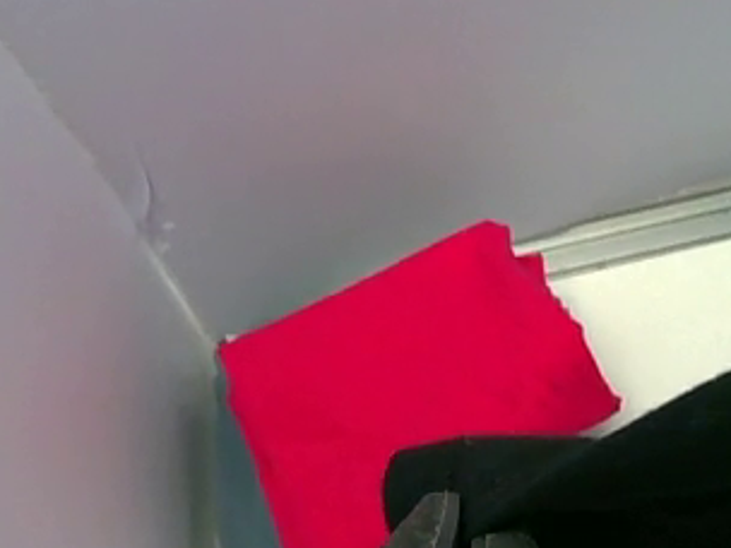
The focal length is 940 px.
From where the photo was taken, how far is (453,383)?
0.617 metres

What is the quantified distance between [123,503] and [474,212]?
35.6cm

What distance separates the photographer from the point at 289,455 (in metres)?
0.635

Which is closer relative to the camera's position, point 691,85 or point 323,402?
point 323,402

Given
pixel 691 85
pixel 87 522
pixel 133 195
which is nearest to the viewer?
pixel 87 522

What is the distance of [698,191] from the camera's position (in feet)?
2.556

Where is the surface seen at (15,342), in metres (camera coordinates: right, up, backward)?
(-0.201, -0.042, -0.578)

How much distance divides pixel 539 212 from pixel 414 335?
206 mm

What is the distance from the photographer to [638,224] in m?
0.781

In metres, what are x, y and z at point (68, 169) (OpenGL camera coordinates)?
(-0.202, 0.070, -0.702)

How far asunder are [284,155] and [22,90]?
179 mm

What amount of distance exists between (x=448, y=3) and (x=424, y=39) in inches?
1.22

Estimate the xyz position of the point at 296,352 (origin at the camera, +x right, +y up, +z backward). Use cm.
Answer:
(-4.6, -5.5, -66.9)

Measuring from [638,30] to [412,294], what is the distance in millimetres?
245

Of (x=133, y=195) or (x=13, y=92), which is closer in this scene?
(x=13, y=92)

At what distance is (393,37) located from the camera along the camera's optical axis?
671 mm

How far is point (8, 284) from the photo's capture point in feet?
1.927

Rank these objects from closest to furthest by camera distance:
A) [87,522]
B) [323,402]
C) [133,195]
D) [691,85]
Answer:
[87,522], [323,402], [691,85], [133,195]

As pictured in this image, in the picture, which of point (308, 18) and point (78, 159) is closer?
point (308, 18)

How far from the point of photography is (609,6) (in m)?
0.655

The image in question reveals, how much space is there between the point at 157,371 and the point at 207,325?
0.424 feet

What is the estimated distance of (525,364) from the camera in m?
0.603

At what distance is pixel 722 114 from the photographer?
0.723 m
